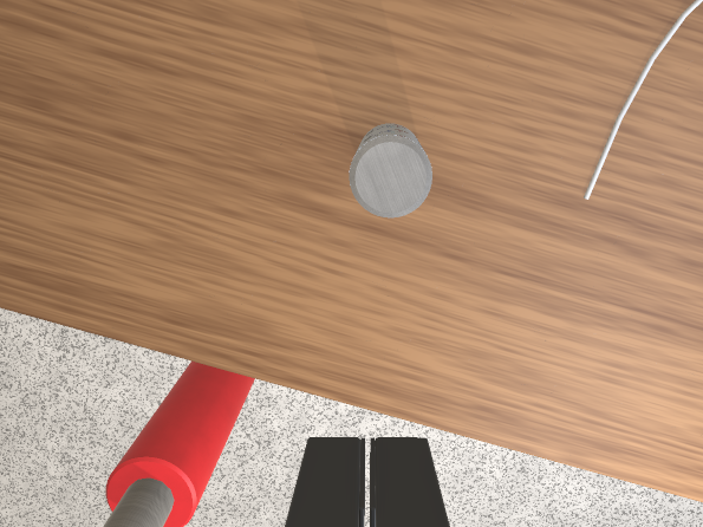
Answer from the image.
(1) For the point at (229, 23) and the can @ (390, 171), which is farther from the camera?
Solution: the point at (229, 23)
(2) camera to the point at (467, 255) distance pls
Answer in cm.
Solution: Around 52.4 cm.
(3) Which is closer to the camera if you compare the point at (539, 505) and the point at (294, 183)?
Solution: Closer: the point at (294, 183)
